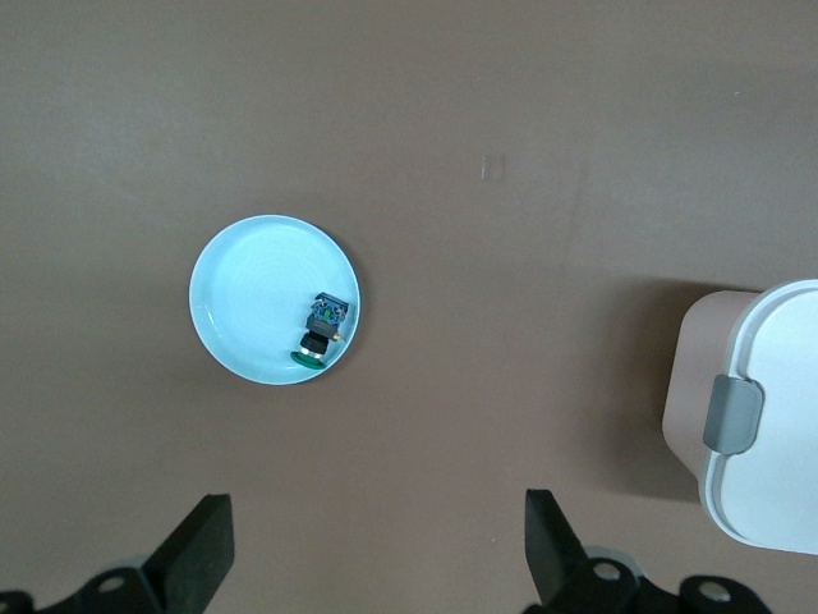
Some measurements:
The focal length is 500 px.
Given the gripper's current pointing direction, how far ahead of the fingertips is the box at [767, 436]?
Roughly 24.2cm.
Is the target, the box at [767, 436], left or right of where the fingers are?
Right.
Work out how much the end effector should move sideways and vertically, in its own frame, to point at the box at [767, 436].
Right by 30.6cm / down by 6.3cm.
